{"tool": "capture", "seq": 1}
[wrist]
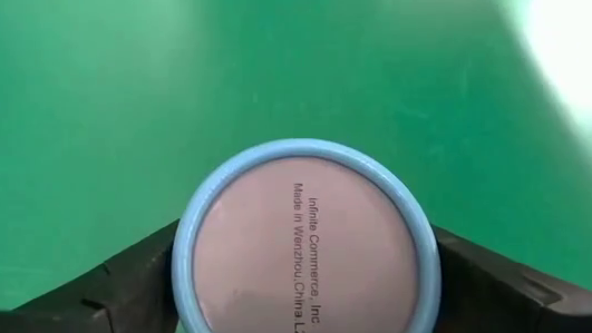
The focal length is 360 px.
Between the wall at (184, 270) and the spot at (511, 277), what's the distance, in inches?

Around 2.6 inches.

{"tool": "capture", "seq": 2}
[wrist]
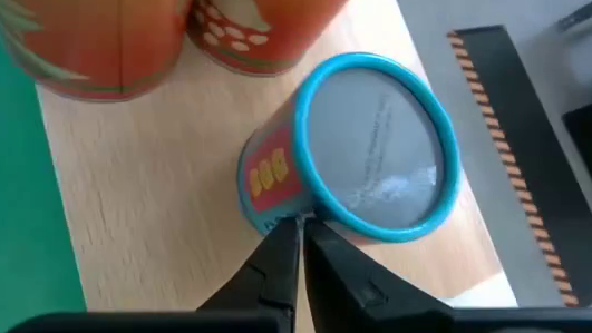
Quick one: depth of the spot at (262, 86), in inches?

Estimated at 6.7 inches.

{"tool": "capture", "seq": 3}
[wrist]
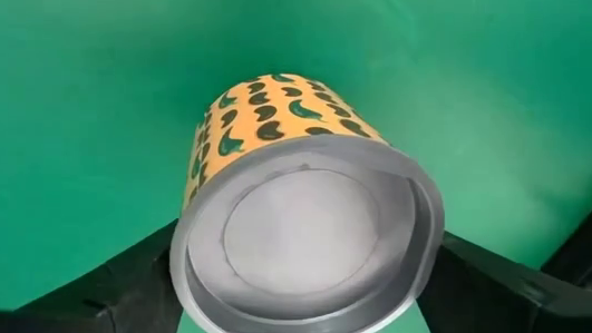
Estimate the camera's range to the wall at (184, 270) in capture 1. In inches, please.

About 3.1 inches from the camera.

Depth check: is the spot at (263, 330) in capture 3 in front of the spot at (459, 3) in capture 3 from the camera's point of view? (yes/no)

yes

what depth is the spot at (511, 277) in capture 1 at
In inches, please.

2.8 inches from the camera.

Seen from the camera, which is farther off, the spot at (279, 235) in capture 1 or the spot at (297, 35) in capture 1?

The farther one is the spot at (297, 35) in capture 1.

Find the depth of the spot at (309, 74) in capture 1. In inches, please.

The spot at (309, 74) in capture 1 sits about 8.4 inches away.

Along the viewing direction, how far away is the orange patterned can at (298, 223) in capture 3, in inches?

That's 3.5 inches.

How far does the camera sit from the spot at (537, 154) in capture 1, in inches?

7.9 inches, roughly.

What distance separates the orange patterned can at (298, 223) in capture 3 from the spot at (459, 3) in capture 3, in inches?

That's roughly 4.7 inches.

